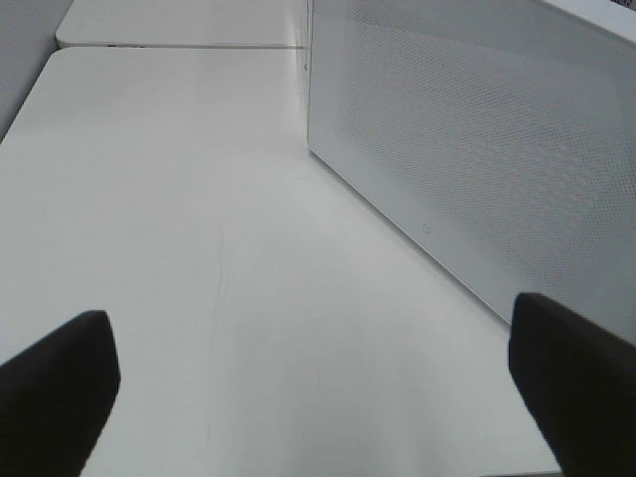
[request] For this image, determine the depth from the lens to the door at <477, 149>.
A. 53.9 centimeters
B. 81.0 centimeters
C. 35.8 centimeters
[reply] C
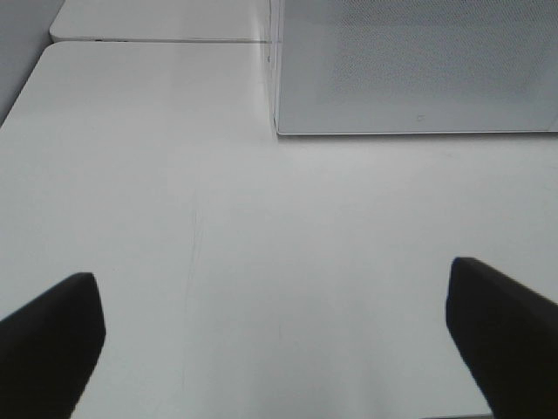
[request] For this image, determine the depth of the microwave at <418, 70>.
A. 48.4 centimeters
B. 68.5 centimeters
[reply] A
